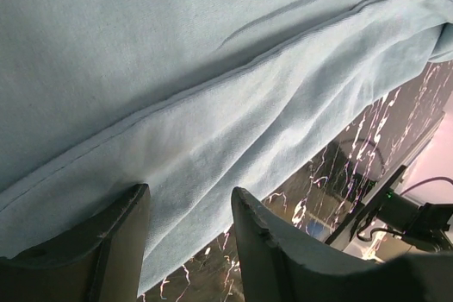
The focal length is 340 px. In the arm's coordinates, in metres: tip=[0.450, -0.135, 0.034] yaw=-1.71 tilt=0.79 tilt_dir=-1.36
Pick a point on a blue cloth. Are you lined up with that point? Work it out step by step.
Blue cloth: pixel (90, 69)
Where the gripper would land if lowered vertically: (173, 181)
Offset right in the image ≈ -0.030 m
Offset up in the image ≈ 0.060 m
Image right, in the arm's axes = (cos(yaw), sin(yaw)) = (cos(-1.71), sin(-1.71)) = (-0.139, -0.990)
Image up, in the arm's axes = (-sin(yaw), cos(yaw)) = (0.990, -0.139)
Move = offset right × image right + offset up × image up = -0.030 × (-0.139, -0.990) + 0.060 × (0.990, -0.139) = (0.064, 0.021) m
Goal = tip + move = (0.450, -0.135) + (0.064, 0.021) = (0.514, -0.114) m
Length of the move = √(0.064² + 0.021²) = 0.067 m
Lined up (within 0.02 m)? 0.067 ≥ 0.02, so no
